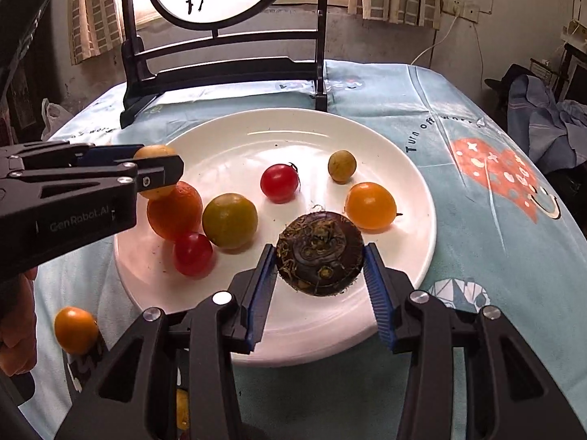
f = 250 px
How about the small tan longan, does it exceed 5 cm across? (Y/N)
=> N
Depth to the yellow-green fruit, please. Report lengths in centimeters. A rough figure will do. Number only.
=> 16
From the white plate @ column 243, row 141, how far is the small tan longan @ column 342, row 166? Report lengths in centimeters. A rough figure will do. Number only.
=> 12
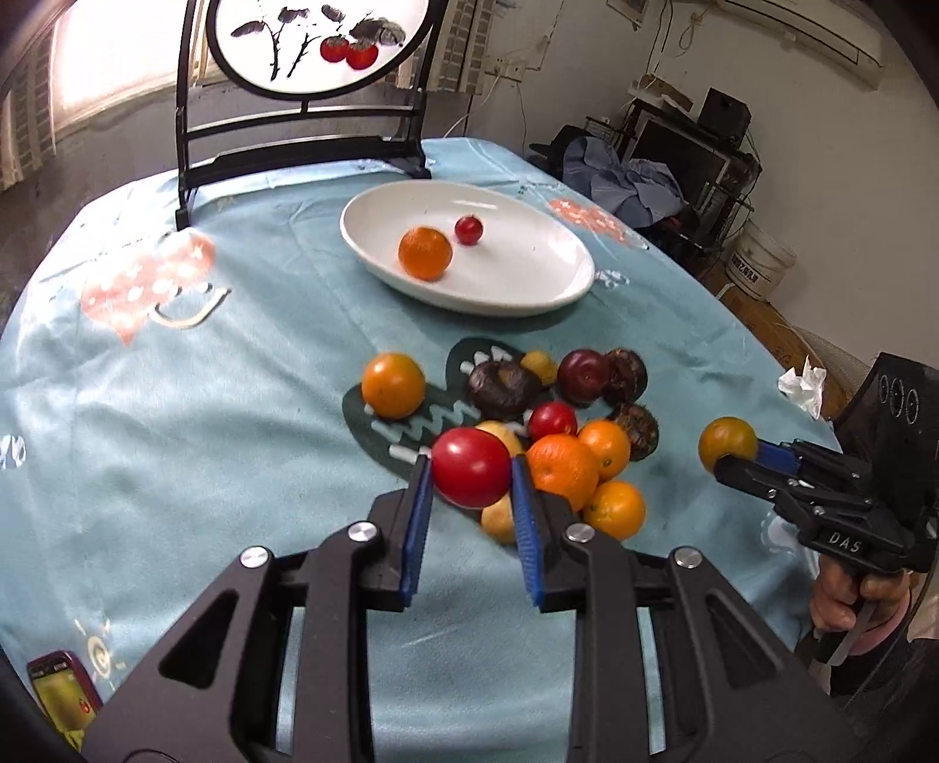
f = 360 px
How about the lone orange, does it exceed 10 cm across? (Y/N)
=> N
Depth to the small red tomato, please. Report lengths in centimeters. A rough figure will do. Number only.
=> 35
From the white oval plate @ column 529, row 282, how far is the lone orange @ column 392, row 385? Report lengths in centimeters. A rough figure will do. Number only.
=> 20
